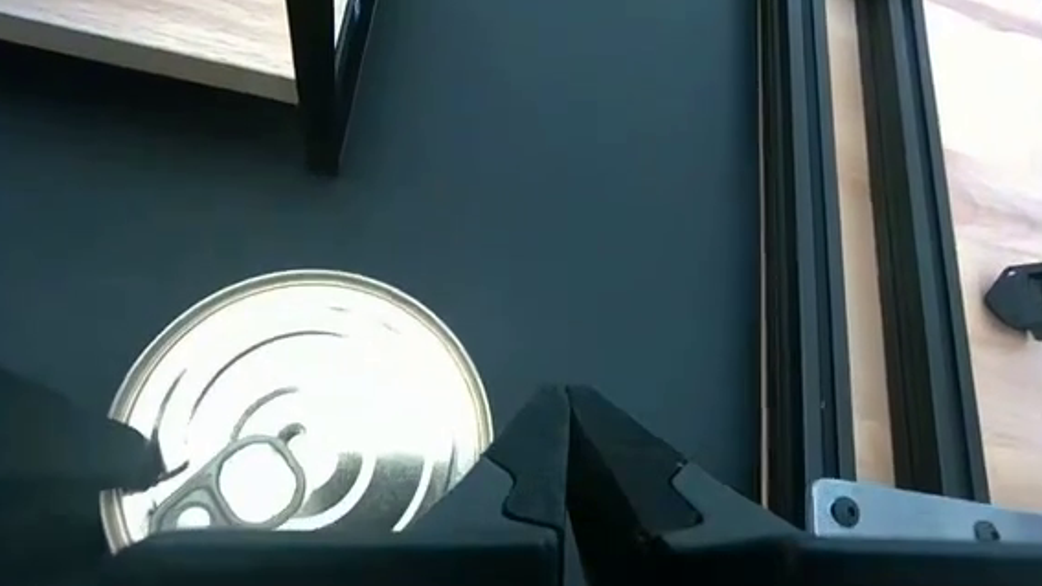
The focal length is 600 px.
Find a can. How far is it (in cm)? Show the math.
Location: (302, 390)
Endpoints: (111, 417), (483, 390)
Size in the image = √((483 - 111)² + (417 - 390)²) = 373 px
Real size ≈ 10.3 cm
Distance = focal length · real size / size in the image = 600 · 10.3 / 373 = 16.6 cm
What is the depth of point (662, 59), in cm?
25.2
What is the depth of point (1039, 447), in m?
0.215
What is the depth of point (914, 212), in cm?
23.4
